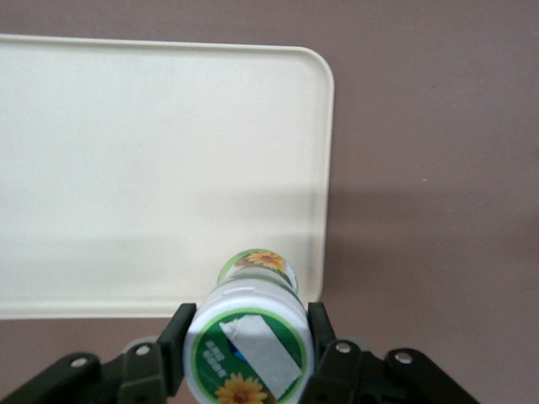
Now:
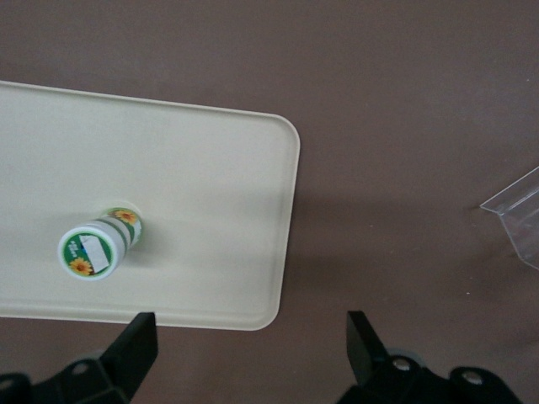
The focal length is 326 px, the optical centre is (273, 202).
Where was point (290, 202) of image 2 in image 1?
[325, 156]
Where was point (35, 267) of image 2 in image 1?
[35, 258]
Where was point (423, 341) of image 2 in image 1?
[494, 315]
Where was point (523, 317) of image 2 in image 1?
out of view
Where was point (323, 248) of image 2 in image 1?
[369, 211]
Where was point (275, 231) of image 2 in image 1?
[310, 195]
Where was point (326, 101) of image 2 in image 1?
[361, 26]
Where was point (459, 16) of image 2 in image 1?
out of view
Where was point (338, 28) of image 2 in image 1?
out of view
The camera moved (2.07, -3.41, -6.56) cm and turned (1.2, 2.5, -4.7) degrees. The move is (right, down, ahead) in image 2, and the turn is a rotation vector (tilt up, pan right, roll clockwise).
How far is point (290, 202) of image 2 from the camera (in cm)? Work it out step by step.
Match in image 1: (325, 156)
Lens distortion: small
With the camera's turn undone = (325, 156) rotated by (-1.2, -2.5, 4.7) degrees = (314, 167)
Parallax in y = 167 - 202 = -35 px
Pixels from centre = 167 - 202 = -35 px
Depth = (focal length * move down - pixels from centre * move ahead) / parallax = (326 * (-3.41) - (-35) * (-6.56)) / (-35) = (-1111.66 - 229.6) / (-35) = -1341.26 / (-35) = 38.3 cm
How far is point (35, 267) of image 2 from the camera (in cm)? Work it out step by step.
Match in image 1: (35, 258)
Lens distortion: small
With the camera's turn undone = (35, 258) rotated by (-1.2, -2.5, 4.7) degrees = (7, 246)
Parallax in x = 7 - 35 = -28 px
Pixels from centre = 7 - 273 = -266 px
Depth = (focal length * move right - pixels from centre * move ahead) / parallax = (326 * 2.07 - (-266) * (-6.56)) / (-28) = (674.82 - 1744.96) / (-28) = -1070.14 / (-28) = 38.2 cm
